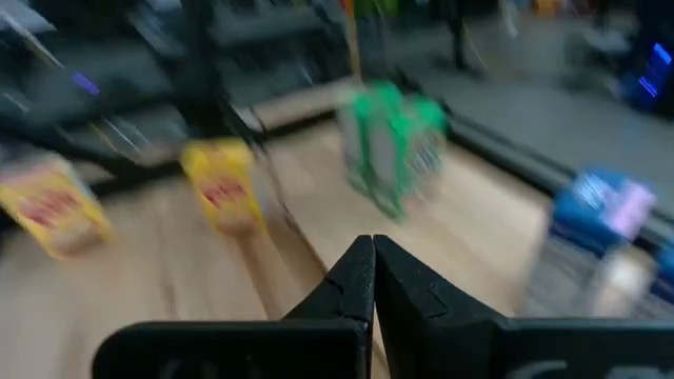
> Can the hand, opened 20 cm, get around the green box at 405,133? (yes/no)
yes
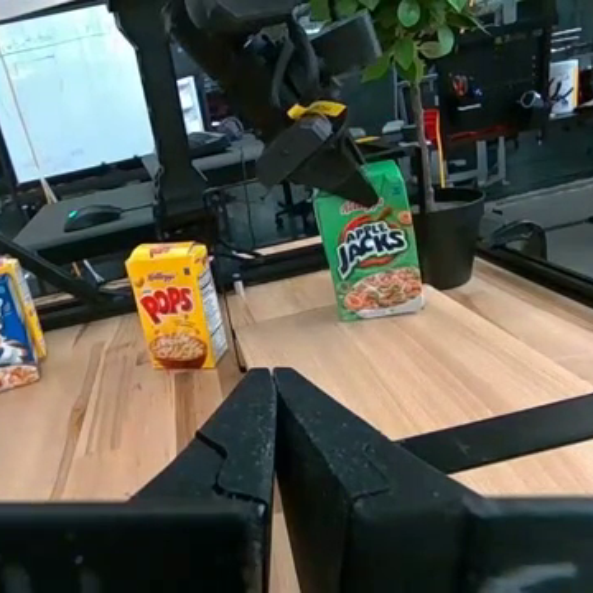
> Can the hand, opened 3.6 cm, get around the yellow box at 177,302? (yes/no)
no
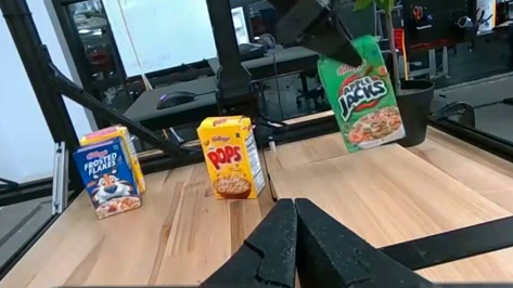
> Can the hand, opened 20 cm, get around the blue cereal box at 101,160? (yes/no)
yes
